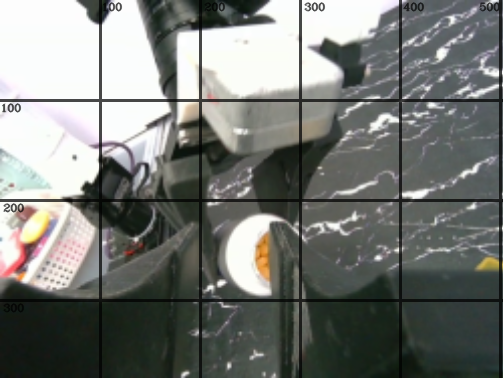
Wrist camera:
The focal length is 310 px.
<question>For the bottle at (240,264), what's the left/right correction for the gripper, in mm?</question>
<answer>1 mm to the right</answer>
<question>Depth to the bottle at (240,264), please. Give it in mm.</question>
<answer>183 mm</answer>
